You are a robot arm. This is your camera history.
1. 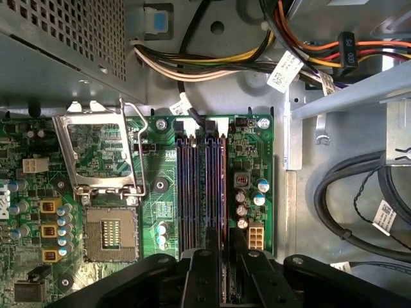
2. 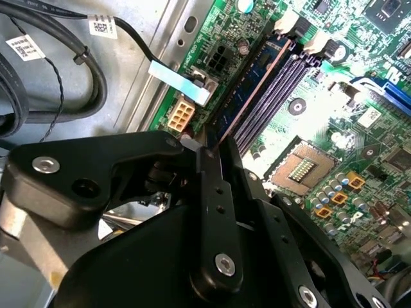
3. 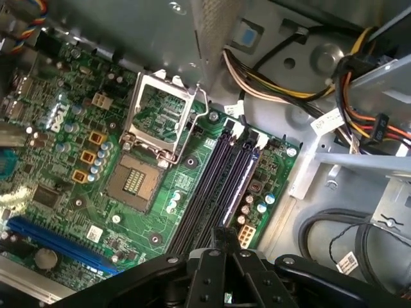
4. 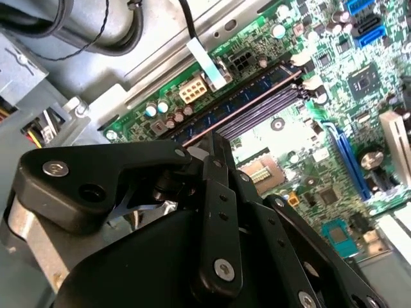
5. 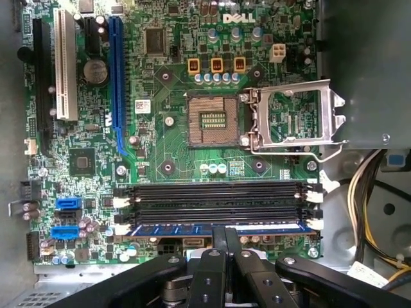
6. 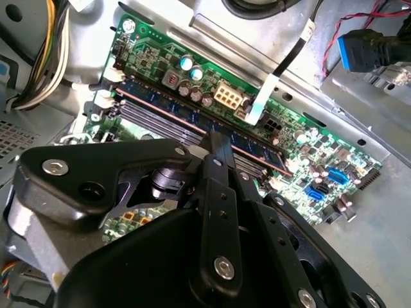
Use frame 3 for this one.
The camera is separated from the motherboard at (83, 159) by 21.5cm.
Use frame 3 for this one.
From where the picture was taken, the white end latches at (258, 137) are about 19.8cm away.
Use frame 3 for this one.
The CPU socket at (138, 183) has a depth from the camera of 22.0cm.
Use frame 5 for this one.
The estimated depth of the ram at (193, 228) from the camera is 19.6cm.
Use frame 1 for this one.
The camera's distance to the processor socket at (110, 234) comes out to 18.7cm.
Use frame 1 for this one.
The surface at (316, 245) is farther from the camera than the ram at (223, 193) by 2.7cm.
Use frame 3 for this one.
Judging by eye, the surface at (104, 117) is 22.0cm from the camera.
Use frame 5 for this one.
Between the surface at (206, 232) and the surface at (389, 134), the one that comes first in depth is the surface at (389, 134).
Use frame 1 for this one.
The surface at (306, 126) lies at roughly 18.8cm from the camera.
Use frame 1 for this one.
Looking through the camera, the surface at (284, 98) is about 18.5cm away.
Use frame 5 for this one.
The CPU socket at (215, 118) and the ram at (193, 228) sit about 9.0cm from each other.
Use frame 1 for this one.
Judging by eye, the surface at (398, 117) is 13.1cm from the camera.
